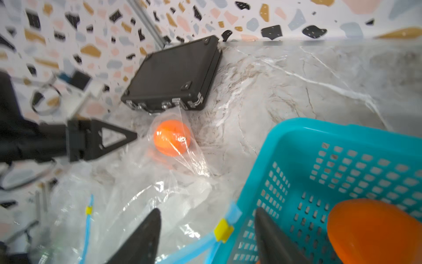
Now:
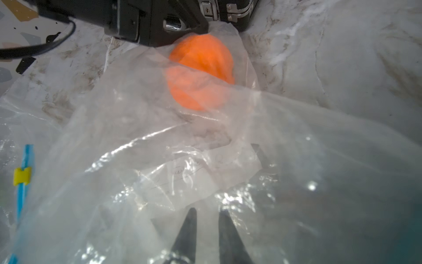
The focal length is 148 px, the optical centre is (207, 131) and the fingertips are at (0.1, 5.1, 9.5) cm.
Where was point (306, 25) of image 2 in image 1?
[233, 101]
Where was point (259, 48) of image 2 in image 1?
[210, 118]
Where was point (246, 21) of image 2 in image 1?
[201, 105]
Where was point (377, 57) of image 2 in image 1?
[268, 113]
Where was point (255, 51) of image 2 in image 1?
[208, 120]
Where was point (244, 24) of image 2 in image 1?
[200, 107]
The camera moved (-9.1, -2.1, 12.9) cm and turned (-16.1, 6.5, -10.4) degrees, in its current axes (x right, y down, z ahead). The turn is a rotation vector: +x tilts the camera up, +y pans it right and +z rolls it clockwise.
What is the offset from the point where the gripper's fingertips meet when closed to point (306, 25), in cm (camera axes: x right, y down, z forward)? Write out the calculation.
Match in image 1: (233, 101)
Lens distortion: small
Corrected for the turn = (233, 101) rotated by (16.1, -6.5, 10.4) degrees = (227, 59)
Shift in x = 227 - 306 = -79 px
Pixels from centre = 227 - 207 = 20 px
Depth = (focal length * move right - pixels from centre * move ahead) / shift = (148 * (-9.1) - 20 * 12.9) / (-79) = (-1346.8 - 258) / (-79) = -1604.8 / (-79) = 20.3 cm
Right of the camera: about 13.6 cm
Down from the camera: about -13.4 cm
From the fingertips = (right, down, depth) - fingertips = (13.6, -13.4, 20.3) - (0.1, 5.1, 9.5) = (13.5, -18.5, 10.8) cm
Between the fingers? no
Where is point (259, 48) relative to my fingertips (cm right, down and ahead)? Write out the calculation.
Match in image 1: (210, 118)
Lens distortion: small
Corrected for the turn = (210, 118) rotated by (16.1, -6.5, 10.4) degrees = (199, 73)
Shift in x = 199 - 259 = -60 px
Pixels from centre = 199 - 207 = -8 px
Depth = (focal length * move right - pixels from centre * move ahead) / shift = (148 * (-9.1) - (-8) * 12.9) / (-60) = (-1346.8 - (-103.2)) / (-60) = -1243.6 / (-60) = 20.7 cm
Right of the camera: about 7.3 cm
Down from the camera: about -10.7 cm
From the fingertips = (right, down, depth) - fingertips = (7.3, -10.7, 20.7) - (0.1, 5.1, 9.5) = (7.2, -15.8, 11.2) cm
Between the fingers? no
